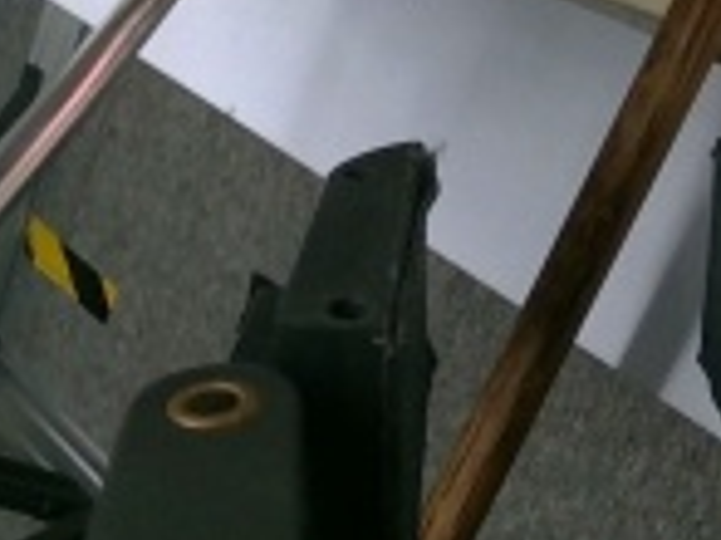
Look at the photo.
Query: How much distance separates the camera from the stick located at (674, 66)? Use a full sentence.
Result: The estimated depth of the stick located at (674, 66) from the camera is 97mm.
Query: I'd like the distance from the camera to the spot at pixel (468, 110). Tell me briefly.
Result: The depth at the spot at pixel (468, 110) is 154mm.
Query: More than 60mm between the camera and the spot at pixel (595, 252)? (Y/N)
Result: Y
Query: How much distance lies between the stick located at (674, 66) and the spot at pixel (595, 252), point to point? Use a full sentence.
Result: The direct distance between the stick located at (674, 66) and the spot at pixel (595, 252) works out to 19mm.
